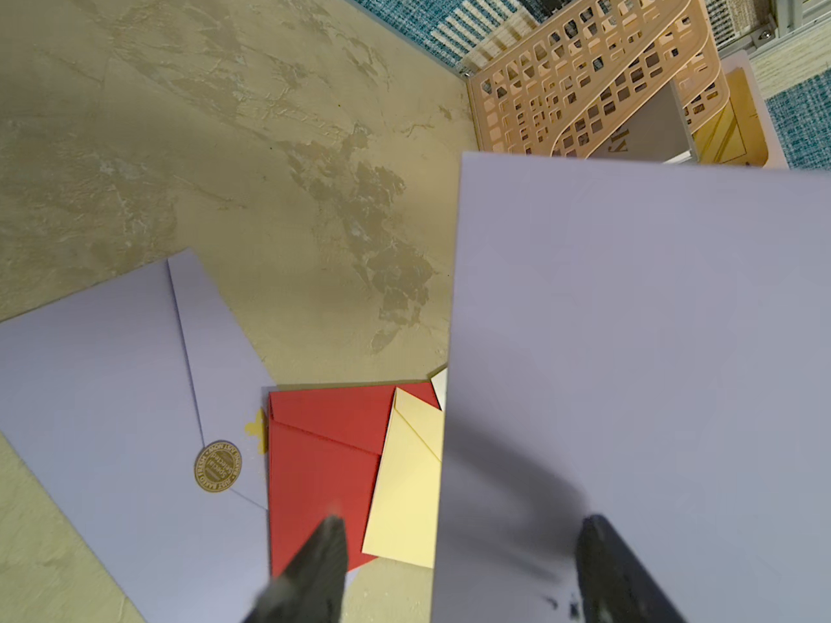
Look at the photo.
[request] How far ahead of your fingertips is the red envelope at (327, 424), counting only the way the gripper faces?
[reply] 161 mm
[request] At what distance from the camera does the round gold seal at (219, 464) appear?
[reply] 240 mm
[request] Is the target, the red envelope at (327, 424), left or right of where the fingers are?
[reply] left
[request] To grab the round gold seal at (219, 464), do I steer left or right?
[reply] left
